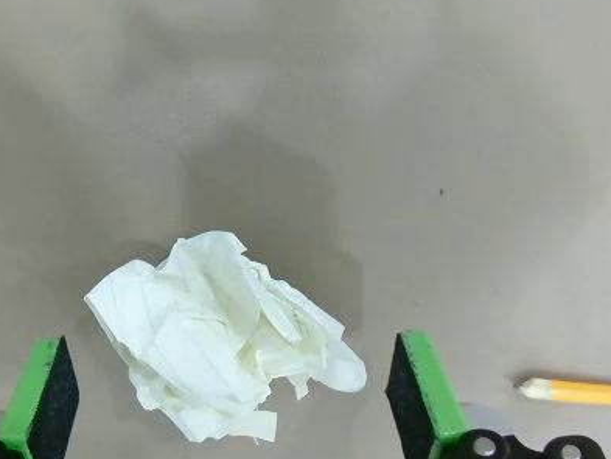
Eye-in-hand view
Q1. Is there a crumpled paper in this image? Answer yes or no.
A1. Yes.

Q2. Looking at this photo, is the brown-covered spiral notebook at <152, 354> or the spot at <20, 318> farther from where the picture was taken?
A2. I can't tell, because I don't see any brown-covered spiral notebook.

